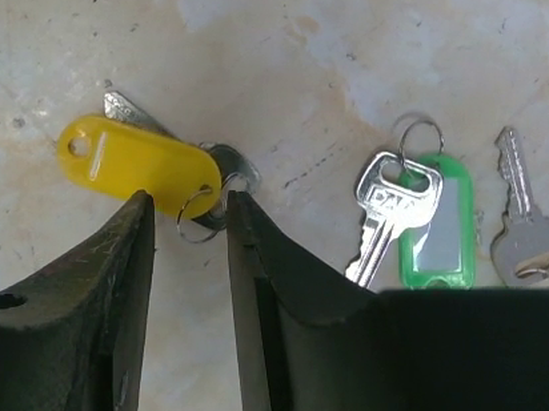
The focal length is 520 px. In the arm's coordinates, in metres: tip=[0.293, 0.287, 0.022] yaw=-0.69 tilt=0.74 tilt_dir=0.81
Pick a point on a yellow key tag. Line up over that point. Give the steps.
Yellow key tag: at (113, 158)
Where the gripper would land: (192, 198)
Error right in the image ~ -0.022 m
Error up in the image ~ 0.011 m
Image right, in the arm's axes = (cos(yaw), sin(yaw)) = (cos(-0.69), sin(-0.69)) = (0.771, -0.637)
Image up, in the arm's axes = (-sin(yaw), cos(yaw)) = (0.637, 0.771)
Move = error right * image right + error up * image up = -0.022 * (0.771, -0.637) + 0.011 * (0.637, 0.771) = (-0.010, 0.022) m
Goal = tip + move = (0.293, 0.287) + (-0.010, 0.022) = (0.283, 0.309) m
Distance to move = sqrt((-0.010)**2 + 0.022**2) = 0.024 m
Already lined up (within 0.02 m)? 0.024 >= 0.02, so no
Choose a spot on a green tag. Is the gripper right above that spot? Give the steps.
Green tag: at (436, 252)
Where the gripper would land: (192, 198)
Error right in the image ~ 0.077 m
Error up in the image ~ -0.018 m
Image right, in the arm's axes = (cos(yaw), sin(yaw)) = (cos(-0.69), sin(-0.69)) = (0.771, -0.637)
Image up, in the arm's axes = (-sin(yaw), cos(yaw)) = (0.637, 0.771)
Move = error right * image right + error up * image up = 0.077 * (0.771, -0.637) + (-0.018) * (0.637, 0.771) = (0.048, -0.063) m
Goal = tip + move = (0.293, 0.287) + (0.048, -0.063) = (0.341, 0.224) m
Distance to move = sqrt(0.048**2 + (-0.063)**2) = 0.079 m
Lined up (within 0.02 m)? 0.079 >= 0.02, so no
